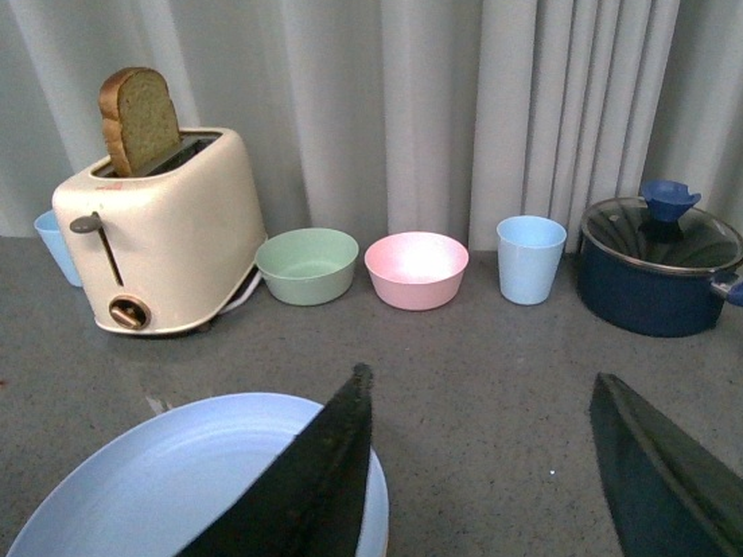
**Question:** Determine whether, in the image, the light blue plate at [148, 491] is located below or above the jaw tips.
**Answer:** The light blue plate at [148, 491] appears below the jaw tips in the image.

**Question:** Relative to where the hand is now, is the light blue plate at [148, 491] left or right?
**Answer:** That's left.

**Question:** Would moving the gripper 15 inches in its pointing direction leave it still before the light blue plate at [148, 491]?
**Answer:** No

